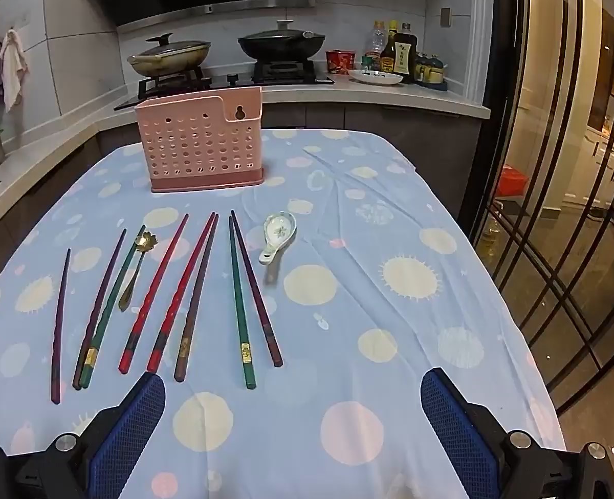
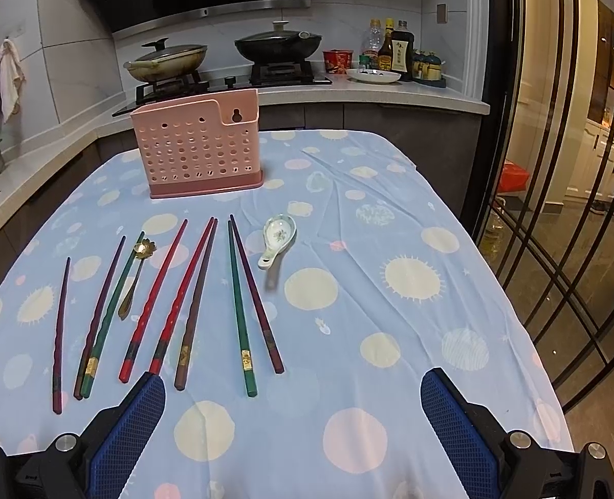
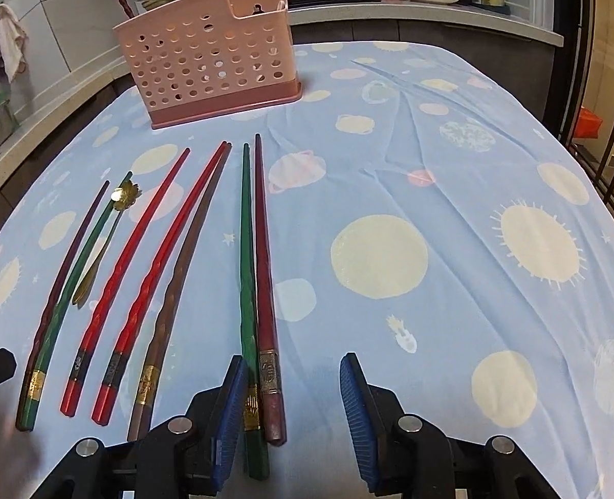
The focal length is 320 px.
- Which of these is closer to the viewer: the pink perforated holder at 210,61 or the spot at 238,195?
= spot at 238,195
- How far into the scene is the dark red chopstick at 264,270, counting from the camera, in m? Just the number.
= 0.164
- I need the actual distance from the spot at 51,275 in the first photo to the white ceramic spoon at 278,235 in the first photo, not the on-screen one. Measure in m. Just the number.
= 0.302
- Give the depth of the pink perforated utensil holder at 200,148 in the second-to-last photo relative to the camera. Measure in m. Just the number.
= 0.422
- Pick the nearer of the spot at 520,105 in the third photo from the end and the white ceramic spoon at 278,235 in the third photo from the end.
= white ceramic spoon at 278,235 in the third photo from the end
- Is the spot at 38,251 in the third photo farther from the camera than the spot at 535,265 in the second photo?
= No.
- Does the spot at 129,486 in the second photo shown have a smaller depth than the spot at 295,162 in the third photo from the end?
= Yes.
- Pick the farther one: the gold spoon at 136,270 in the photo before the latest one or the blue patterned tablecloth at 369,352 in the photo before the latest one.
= gold spoon
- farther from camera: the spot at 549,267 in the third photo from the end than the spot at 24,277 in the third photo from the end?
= Yes.
